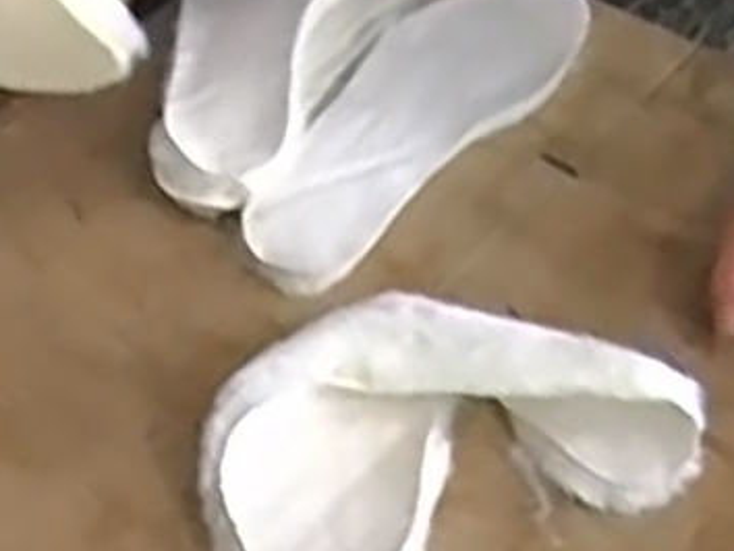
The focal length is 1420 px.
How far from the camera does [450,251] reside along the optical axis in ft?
2.39

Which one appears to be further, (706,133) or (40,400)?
(706,133)

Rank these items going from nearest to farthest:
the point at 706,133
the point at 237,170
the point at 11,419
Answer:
the point at 11,419
the point at 237,170
the point at 706,133

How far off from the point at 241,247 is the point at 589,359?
0.663 ft

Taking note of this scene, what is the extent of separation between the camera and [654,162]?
2.544ft

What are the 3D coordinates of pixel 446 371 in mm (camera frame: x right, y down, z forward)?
(33, 40, 597)

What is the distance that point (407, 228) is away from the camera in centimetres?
73.1

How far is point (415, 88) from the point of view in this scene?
2.597 feet

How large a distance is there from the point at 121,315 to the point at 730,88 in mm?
377

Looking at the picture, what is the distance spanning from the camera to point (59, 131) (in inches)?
30.80

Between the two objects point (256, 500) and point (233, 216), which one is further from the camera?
point (233, 216)

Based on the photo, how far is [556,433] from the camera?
623 mm

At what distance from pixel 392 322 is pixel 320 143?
0.16m

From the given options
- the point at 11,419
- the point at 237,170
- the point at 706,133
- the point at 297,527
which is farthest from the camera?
the point at 706,133

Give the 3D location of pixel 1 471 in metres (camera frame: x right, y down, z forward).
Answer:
(-0.163, 0.087, 0.631)

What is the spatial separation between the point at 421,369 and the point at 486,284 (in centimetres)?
13.0

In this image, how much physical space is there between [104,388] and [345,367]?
12.9 centimetres

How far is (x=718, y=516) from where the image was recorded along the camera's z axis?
60.7 cm

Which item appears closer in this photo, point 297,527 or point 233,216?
point 297,527

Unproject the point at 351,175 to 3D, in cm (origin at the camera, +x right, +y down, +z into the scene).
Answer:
(-0.8, -5.2, 73.8)

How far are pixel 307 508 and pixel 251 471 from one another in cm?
2.8

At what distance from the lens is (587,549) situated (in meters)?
0.60

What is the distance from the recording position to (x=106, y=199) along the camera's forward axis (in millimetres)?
745
